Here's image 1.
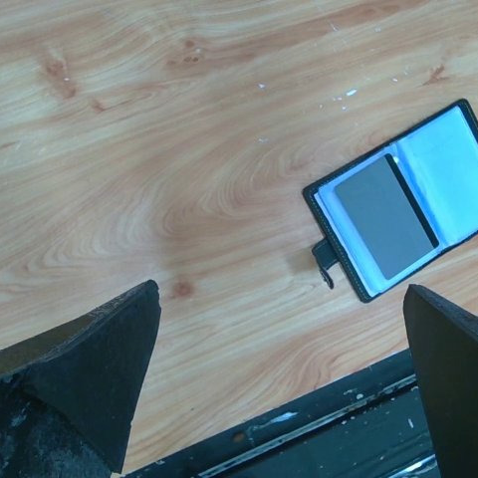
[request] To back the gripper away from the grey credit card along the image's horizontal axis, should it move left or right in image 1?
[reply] left
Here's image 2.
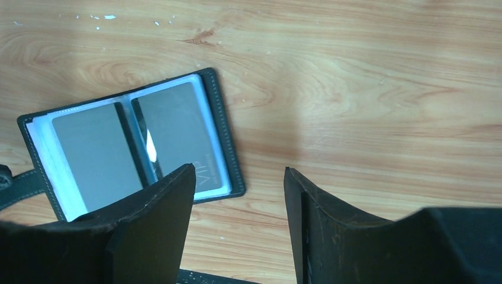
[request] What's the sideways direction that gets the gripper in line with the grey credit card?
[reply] left
